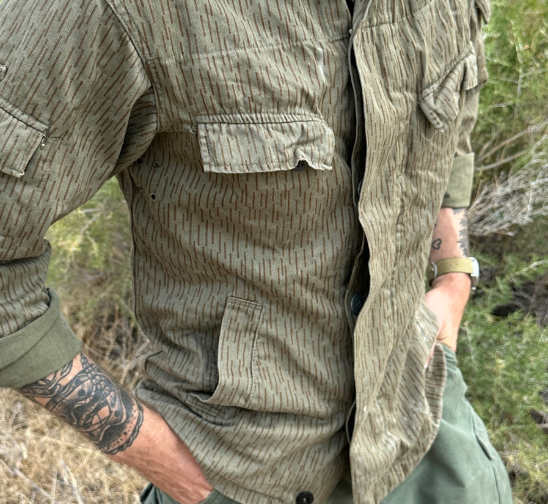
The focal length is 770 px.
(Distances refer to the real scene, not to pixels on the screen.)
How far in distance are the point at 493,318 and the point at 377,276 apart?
5.27ft

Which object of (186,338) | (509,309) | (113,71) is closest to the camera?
(113,71)

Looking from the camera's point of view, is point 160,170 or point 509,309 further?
point 509,309

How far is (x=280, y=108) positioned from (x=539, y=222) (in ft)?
6.96

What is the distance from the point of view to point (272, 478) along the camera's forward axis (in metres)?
1.22

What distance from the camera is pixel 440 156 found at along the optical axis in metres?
1.28

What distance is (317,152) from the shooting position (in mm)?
1035

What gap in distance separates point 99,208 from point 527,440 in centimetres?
174

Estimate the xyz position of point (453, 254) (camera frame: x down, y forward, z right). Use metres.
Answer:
(0.01, 1.68, 0.39)

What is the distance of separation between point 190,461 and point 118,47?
642mm

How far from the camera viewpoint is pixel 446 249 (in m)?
1.69

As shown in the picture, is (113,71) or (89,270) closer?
(113,71)

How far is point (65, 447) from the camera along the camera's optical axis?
280 centimetres

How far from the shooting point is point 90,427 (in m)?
1.18

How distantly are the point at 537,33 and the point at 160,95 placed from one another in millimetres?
2133

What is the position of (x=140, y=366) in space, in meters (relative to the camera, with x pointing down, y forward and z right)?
(0.46, 3.11, -0.54)

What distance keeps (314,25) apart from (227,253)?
0.33 metres

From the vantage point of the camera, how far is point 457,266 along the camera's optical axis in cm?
168

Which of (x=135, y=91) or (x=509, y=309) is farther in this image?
(x=509, y=309)

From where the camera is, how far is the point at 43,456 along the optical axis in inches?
108

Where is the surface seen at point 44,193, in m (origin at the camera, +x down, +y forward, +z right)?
(-0.08, 0.99, -0.29)

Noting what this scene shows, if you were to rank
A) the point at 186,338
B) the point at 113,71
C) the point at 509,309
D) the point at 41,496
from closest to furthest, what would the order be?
the point at 113,71 → the point at 186,338 → the point at 41,496 → the point at 509,309

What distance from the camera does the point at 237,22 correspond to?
97cm
